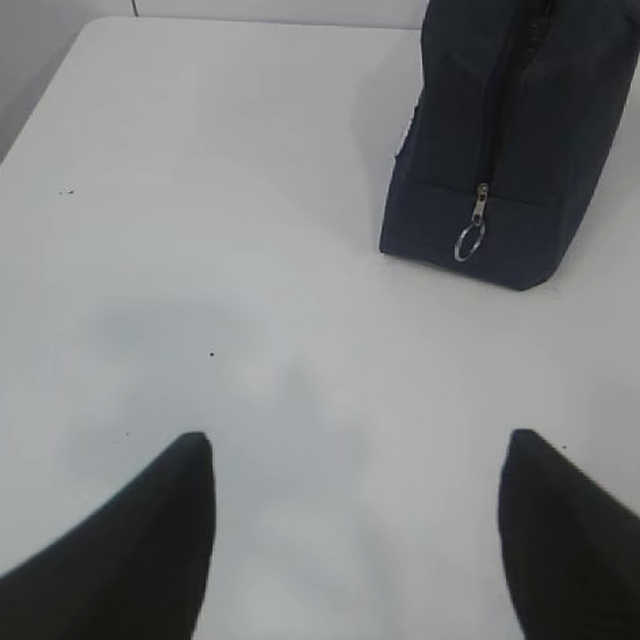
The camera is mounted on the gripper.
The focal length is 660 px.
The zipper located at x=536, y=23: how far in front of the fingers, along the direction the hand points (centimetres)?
24.9 centimetres

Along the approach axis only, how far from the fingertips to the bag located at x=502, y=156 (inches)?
9.6 inches

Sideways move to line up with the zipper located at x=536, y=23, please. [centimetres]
8.7 centimetres right

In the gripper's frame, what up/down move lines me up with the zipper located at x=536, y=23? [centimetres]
8.5 centimetres up

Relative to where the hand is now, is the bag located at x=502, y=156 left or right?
right

